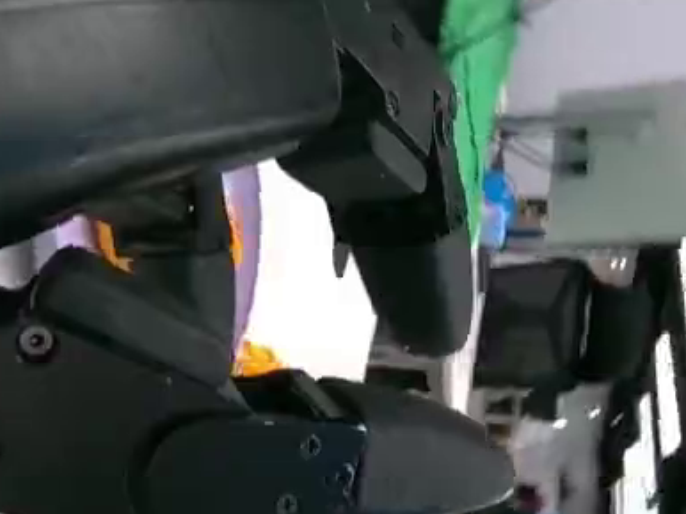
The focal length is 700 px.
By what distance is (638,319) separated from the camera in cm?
209.6

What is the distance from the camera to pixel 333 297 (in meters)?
0.743

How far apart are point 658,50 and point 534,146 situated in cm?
68.8

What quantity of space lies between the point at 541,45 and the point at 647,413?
13.285ft

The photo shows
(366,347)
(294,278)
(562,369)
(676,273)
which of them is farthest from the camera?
(676,273)

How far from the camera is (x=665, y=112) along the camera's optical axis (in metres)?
1.488

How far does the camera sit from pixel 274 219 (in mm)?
561

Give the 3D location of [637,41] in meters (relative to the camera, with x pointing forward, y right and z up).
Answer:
(1.991, 0.825, 0.604)

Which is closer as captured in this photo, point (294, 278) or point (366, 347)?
point (294, 278)

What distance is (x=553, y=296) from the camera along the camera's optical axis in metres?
2.127

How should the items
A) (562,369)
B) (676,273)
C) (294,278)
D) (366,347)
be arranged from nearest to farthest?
(294,278)
(366,347)
(562,369)
(676,273)

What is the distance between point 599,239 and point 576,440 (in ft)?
14.352

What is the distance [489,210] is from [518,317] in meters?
0.857

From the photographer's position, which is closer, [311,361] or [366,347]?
[311,361]

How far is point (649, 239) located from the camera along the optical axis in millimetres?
1319

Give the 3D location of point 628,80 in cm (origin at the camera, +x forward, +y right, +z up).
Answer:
(205.6, 82.8, 51.1)

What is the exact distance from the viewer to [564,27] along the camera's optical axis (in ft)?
6.699

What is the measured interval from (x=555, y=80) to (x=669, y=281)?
12.141 feet

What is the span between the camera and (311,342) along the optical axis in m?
0.677

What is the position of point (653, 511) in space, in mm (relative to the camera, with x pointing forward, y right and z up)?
(4944, 2269, -1866)

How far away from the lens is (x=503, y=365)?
2.177 m

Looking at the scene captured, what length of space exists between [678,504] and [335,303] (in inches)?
202.37
